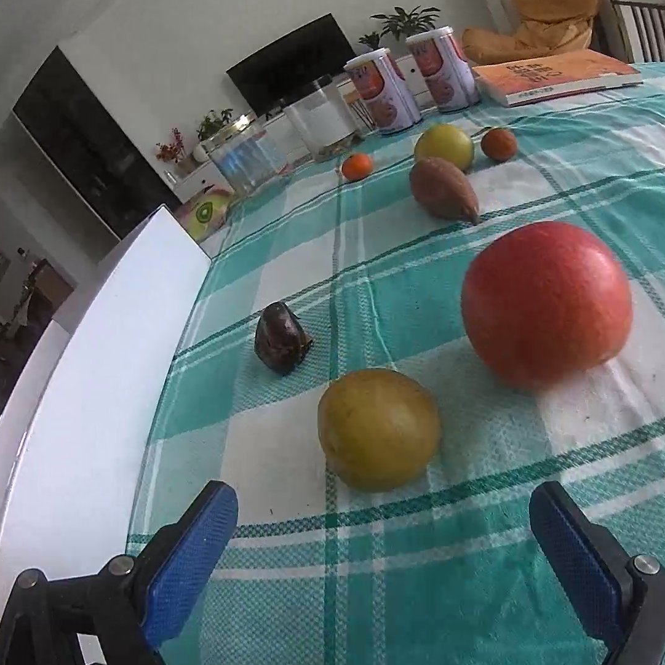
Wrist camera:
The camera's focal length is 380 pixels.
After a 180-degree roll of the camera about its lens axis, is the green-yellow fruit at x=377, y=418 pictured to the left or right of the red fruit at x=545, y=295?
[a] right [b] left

[a]

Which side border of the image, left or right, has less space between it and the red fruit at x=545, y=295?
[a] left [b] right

[b]

